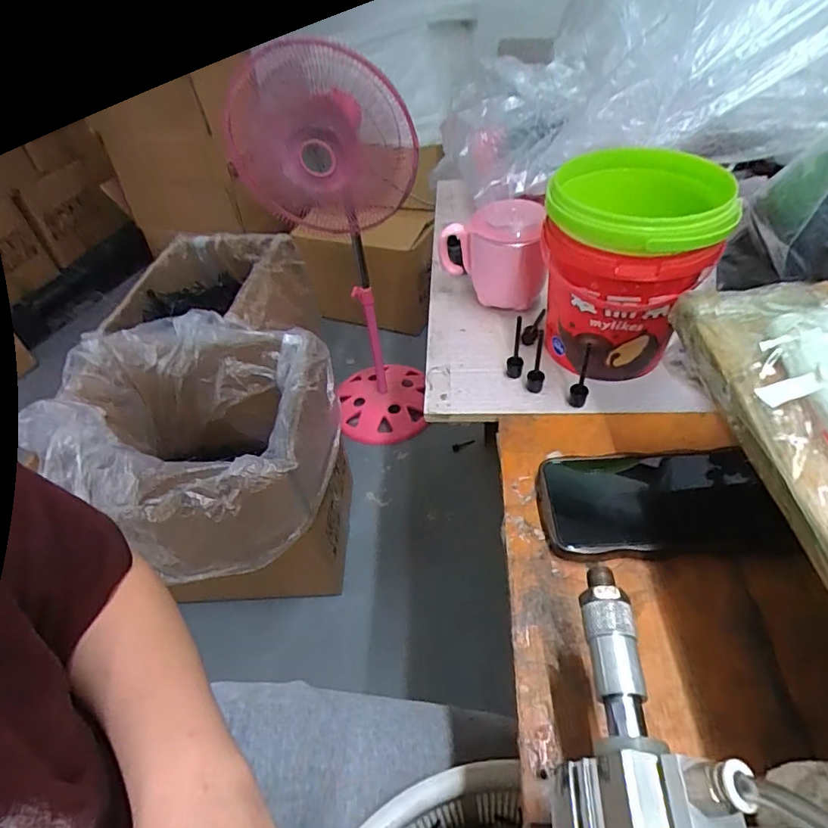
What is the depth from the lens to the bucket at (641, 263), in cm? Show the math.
Edge pixels: (638, 147), (638, 378)
True size across the view: about 19.6 cm
Size in the image = 378 - 147 = 231 px
Focal length: about 520 px
Depth = focal length * true size / size in the image = 520 * 19.6 / 231 = 44.1 cm
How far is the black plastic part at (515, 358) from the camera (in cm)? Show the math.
Edge pixels: (521, 317), (512, 379)
True size across the view: about 5.5 cm
Size in the image = sqrt((521 - 512)^2 + (379 - 317)^2) = 63 px
Depth = focal length * true size / size in the image = 520 * 5.5 / 63 = 45.4 cm
